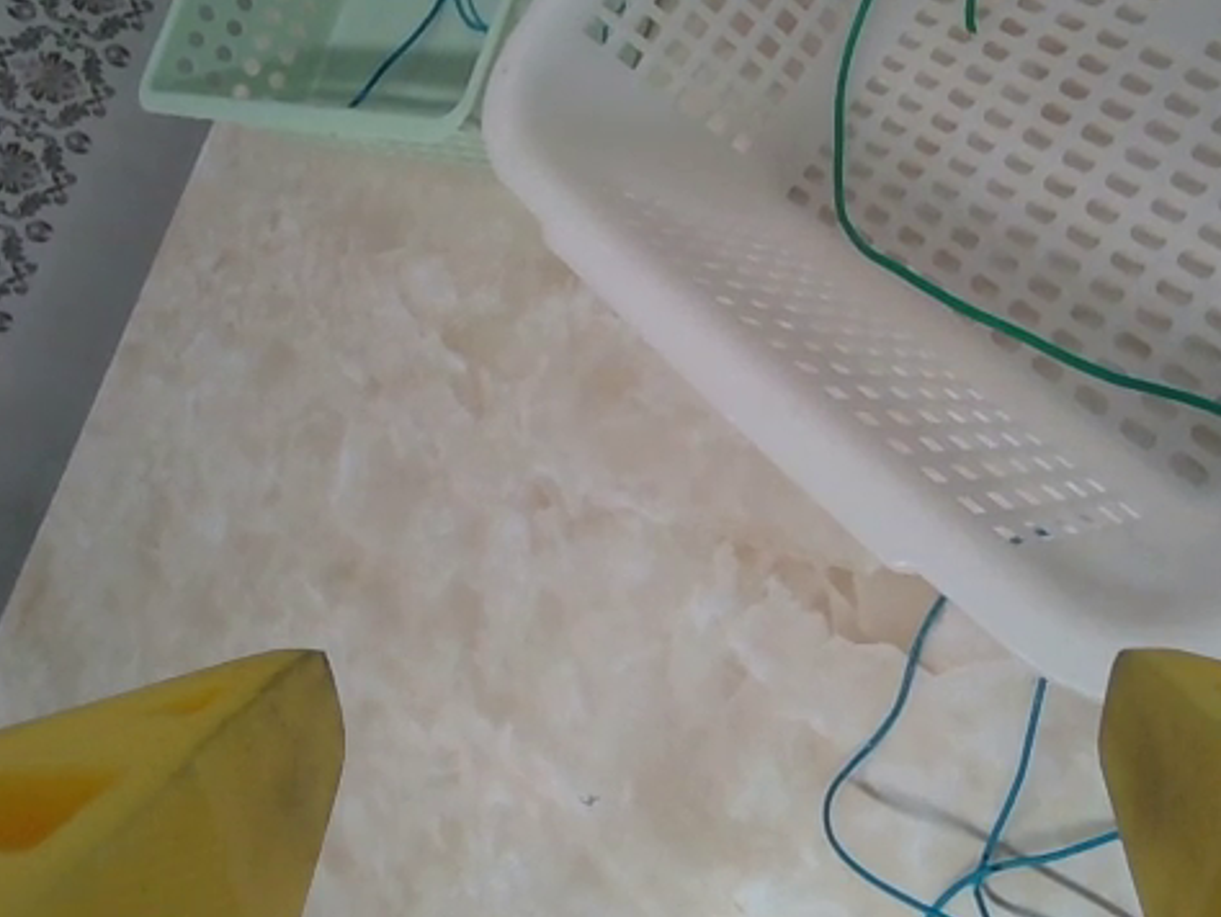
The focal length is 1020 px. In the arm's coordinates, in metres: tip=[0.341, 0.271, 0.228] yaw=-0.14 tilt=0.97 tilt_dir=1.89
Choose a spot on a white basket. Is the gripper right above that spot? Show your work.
White basket: pixel (1199, 158)
Where the gripper would land: (1057, 705)
Error right in the picture: about 0.034 m
Error up in the picture: about 0.146 m
Picture right, in the arm's axes = (cos(yaw), sin(yaw)) = (cos(-0.14), sin(-0.14)) = (0.990, -0.140)
Picture up, in the arm's axes = (-sin(yaw), cos(yaw)) = (0.140, 0.990)
Move = error right * picture right + error up * picture up = 0.034 * (0.990, -0.140) + 0.146 * (0.140, 0.990) = (0.054, 0.140) m
Target = tip + move = (0.341, 0.271) + (0.054, 0.140) = (0.395, 0.411) m
Length of the move = sqrt(0.054^2 + 0.140^2) = 0.150 m
Lined up (within 0.02 m)? 0.150 >= 0.02, so no
